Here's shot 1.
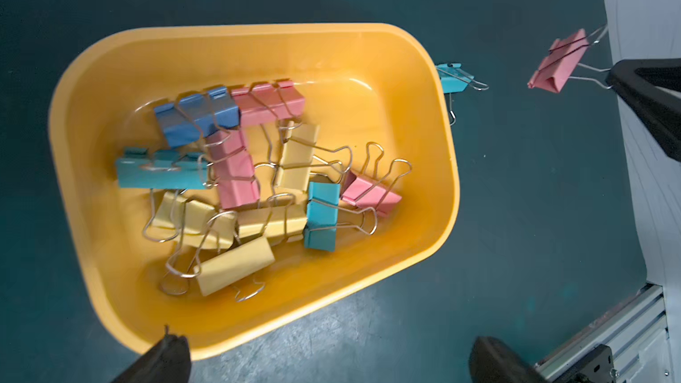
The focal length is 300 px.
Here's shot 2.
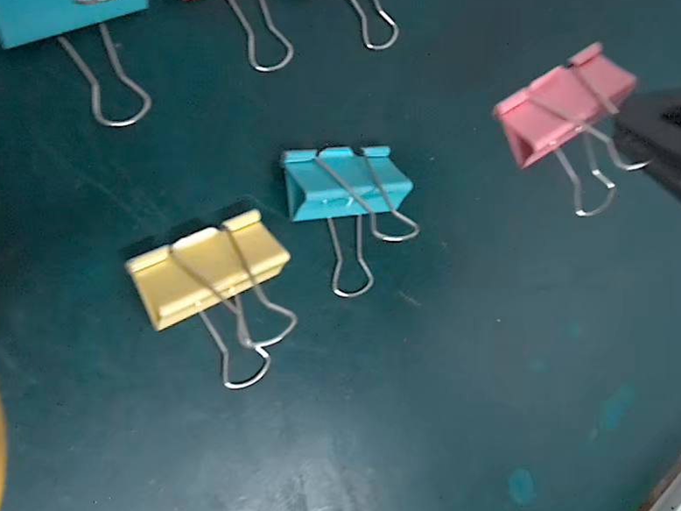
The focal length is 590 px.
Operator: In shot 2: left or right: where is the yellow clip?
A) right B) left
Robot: B
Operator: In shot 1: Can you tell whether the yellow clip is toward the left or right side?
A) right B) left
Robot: B
